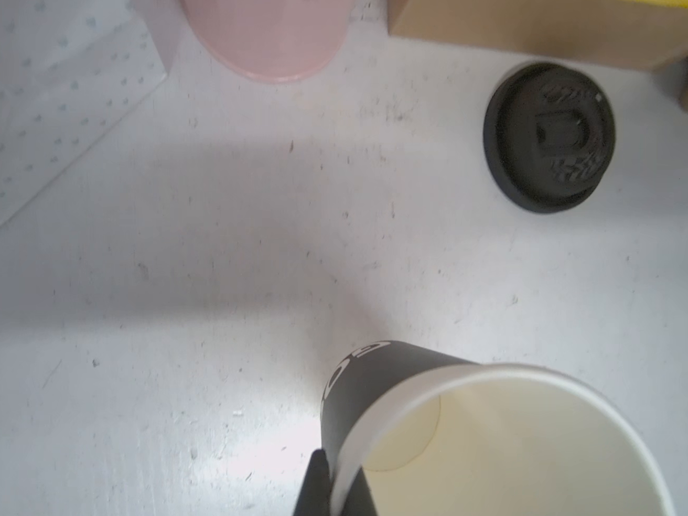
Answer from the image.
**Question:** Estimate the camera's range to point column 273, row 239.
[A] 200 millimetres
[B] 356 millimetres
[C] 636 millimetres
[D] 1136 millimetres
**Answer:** A

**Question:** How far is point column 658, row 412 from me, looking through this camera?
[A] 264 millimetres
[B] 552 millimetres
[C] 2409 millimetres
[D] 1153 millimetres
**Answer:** A

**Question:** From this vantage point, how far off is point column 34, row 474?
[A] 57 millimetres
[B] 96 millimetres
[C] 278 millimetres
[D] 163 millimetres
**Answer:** D

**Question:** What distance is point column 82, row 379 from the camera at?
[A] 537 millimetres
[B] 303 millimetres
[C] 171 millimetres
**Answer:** C

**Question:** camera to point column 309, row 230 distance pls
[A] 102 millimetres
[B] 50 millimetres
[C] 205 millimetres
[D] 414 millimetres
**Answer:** C

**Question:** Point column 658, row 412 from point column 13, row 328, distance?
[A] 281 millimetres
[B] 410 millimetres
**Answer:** B

